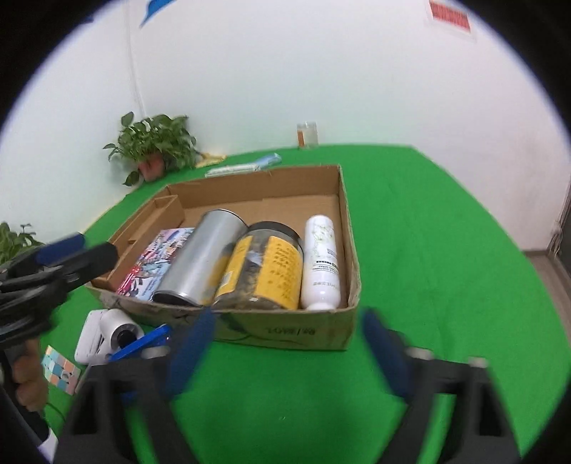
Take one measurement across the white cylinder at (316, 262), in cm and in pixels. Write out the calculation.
Actual size ≈ 3.9 cm
Edges: (303, 262), (337, 262)
Size in the image = 337 − 303 = 34 px
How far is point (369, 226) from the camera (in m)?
0.37
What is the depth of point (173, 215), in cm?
44.1
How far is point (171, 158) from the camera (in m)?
0.90
